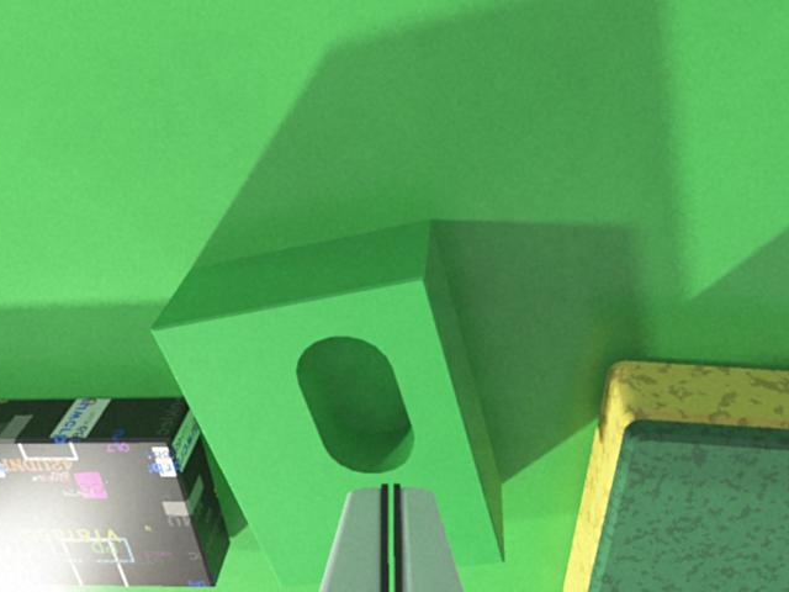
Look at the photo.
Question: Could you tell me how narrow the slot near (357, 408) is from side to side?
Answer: 1.9 centimetres

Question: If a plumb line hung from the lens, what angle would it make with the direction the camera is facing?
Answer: 31°

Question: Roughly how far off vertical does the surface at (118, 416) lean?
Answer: 0°

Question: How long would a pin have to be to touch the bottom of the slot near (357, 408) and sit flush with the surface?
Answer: 1.2 centimetres

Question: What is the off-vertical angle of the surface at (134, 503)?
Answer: 90°

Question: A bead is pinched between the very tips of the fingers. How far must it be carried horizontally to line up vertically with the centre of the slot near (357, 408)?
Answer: 0.9 centimetres

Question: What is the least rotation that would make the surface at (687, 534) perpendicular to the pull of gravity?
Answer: 0°

